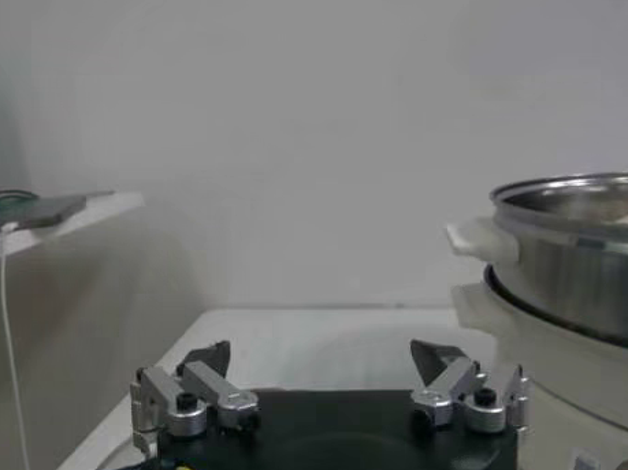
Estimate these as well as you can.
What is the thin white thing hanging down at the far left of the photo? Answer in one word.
Cable

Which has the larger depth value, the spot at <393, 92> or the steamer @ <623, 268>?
The spot at <393, 92>.

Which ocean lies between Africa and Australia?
The Indian Ocean lies between Africa and Australia.

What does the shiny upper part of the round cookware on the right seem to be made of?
It seems to be made of stainless steel.

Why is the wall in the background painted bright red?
The wall isn't bright red; it is a plain pale grey.

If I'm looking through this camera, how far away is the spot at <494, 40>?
0.625 meters.

